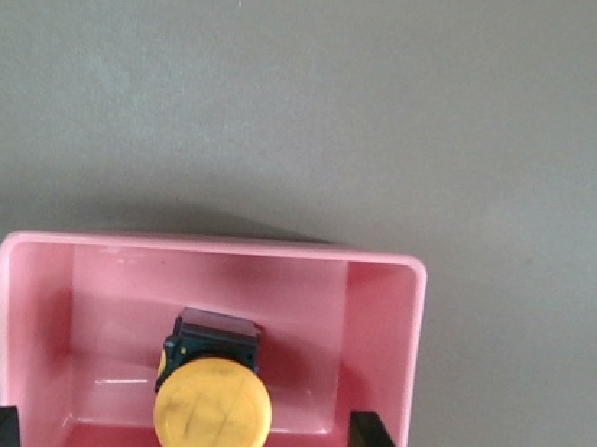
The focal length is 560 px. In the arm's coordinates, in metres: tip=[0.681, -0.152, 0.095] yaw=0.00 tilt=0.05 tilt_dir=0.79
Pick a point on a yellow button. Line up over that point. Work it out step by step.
Yellow button: pixel (213, 415)
Going straight down, the gripper lands at: (190, 401)
Gap right in the image ~ 0.007 m
Gap up in the image ~ -0.005 m
Image right, in the arm's axes = (cos(yaw), sin(yaw)) = (cos(0.00), sin(0.00)) = (1.000, 0.000)
Image up, in the arm's axes = (-sin(yaw), cos(yaw)) = (0.000, 1.000)
Move = gap right * image right + gap up * image up = 0.007 * (1.000, 0.000) + (-0.005) * (0.000, 1.000) = (0.007, -0.005) m
Goal = tip + move = (0.681, -0.152) + (0.007, -0.005) = (0.688, -0.157) m
Distance to move = sqrt(0.007**2 + (-0.005)**2) = 0.009 m
Lined up before moving (within 0.02 m)? 0.009 < 0.02, so yes
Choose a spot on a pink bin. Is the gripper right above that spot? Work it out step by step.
Pink bin: pixel (389, 318)
Going straight down, the gripper lands at: (190, 401)
Gap right in the image ~ 0.076 m
Gap up in the image ~ 0.017 m
Image right, in the arm's axes = (cos(yaw), sin(yaw)) = (cos(0.00), sin(0.00)) = (1.000, 0.000)
Image up, in the arm's axes = (-sin(yaw), cos(yaw)) = (0.000, 1.000)
Move = gap right * image right + gap up * image up = 0.076 * (1.000, 0.000) + 0.017 * (0.000, 1.000) = (0.076, 0.017) m
Goal = tip + move = (0.681, -0.152) + (0.076, 0.017) = (0.757, -0.135) m
Distance to move = sqrt(0.076**2 + 0.017**2) = 0.078 m
Lined up (within 0.02 m)? 0.078 >= 0.02, so no
